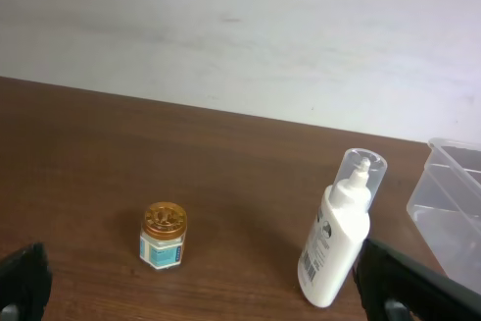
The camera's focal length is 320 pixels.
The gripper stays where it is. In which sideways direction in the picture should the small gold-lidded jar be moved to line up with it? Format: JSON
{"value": "right"}

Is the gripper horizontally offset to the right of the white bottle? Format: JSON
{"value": false}

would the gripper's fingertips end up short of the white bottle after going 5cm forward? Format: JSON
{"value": true}

